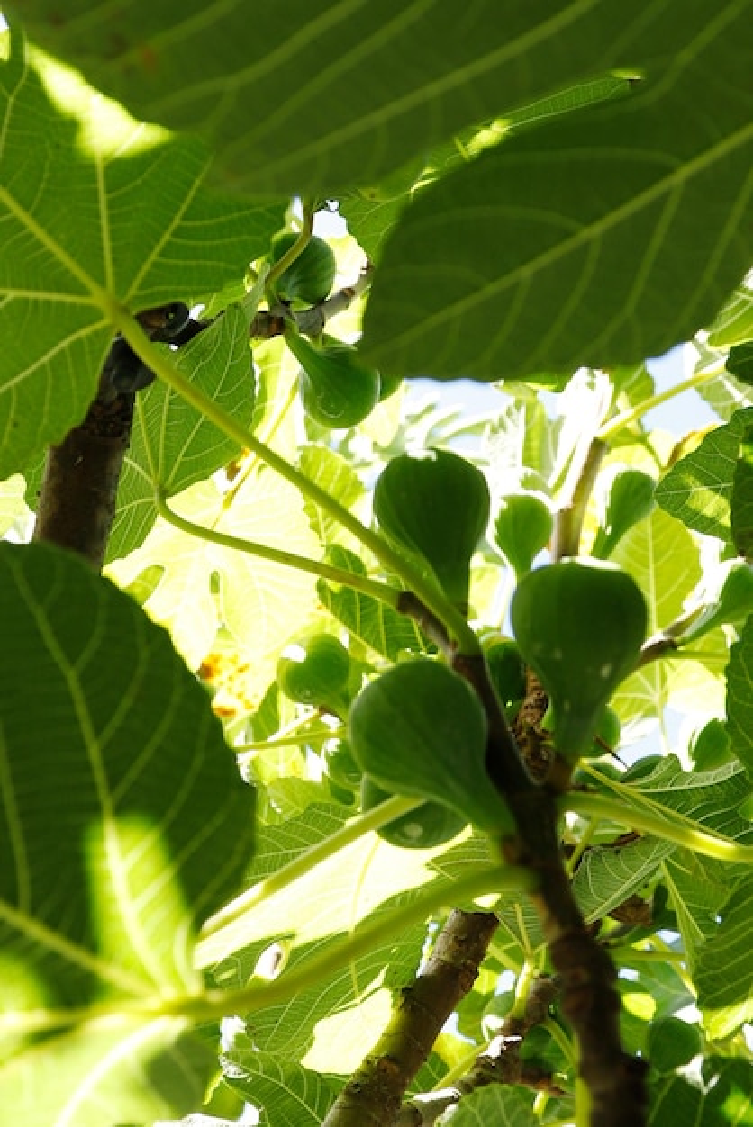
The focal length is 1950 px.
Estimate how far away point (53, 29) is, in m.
0.39
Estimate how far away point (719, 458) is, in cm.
75.0
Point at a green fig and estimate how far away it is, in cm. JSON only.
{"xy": [579, 640], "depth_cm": 50.3}
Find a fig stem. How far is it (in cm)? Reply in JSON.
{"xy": [299, 483], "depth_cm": 55.1}
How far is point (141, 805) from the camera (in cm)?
45.9
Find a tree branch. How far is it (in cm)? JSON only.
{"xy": [561, 917], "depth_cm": 44.1}
